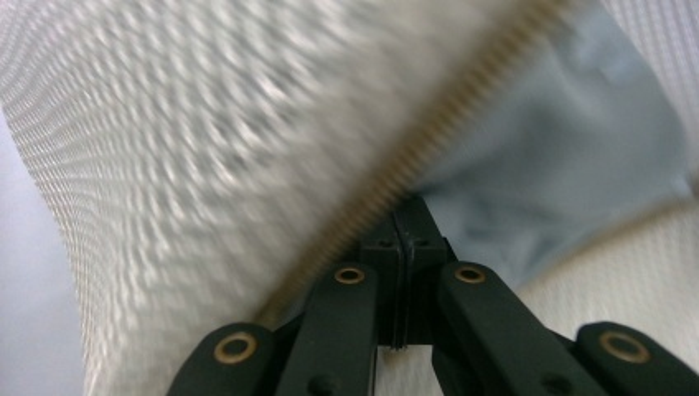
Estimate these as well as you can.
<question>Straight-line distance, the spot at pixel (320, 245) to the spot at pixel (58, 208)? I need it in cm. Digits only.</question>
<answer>12.8</answer>
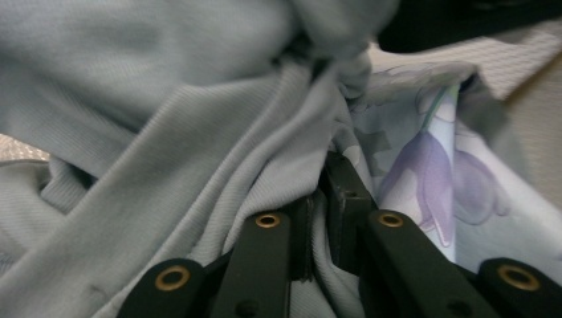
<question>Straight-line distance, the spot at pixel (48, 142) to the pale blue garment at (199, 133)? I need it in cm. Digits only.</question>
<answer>5.4</answer>
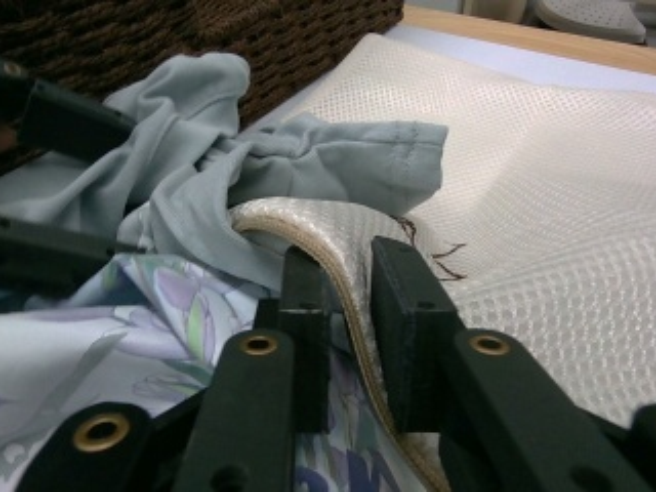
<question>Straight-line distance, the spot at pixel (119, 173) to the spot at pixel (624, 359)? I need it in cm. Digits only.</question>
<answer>17.5</answer>
